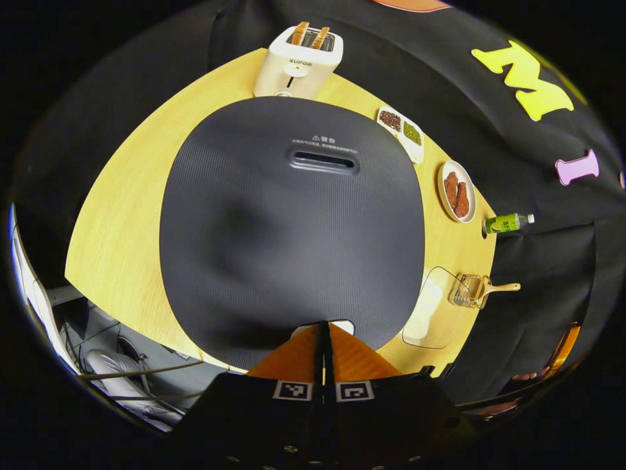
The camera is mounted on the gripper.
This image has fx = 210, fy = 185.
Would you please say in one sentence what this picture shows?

A wide-angle view from above a gripper shows a light wooden table with a large dark slotted panel, a white toaster holding bread, a dish of food, a green bottle and a small wire basket around it.

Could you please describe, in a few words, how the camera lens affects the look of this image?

Strong fisheye distortion with dark corners

What's the z-distance of the point at (291, 222) from the camera?

The camera is 130 millimetres from the point at (291, 222).

Kindly provide the distance between the point at (291, 222) and the point at (499, 287).

I'd say 563 millimetres.

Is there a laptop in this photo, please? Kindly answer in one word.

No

How far from the camera would you say the point at (499, 287) is?

Close to 357 millimetres.

How far from the camera would you say point (255, 295) is?

It's about 120 millimetres away.

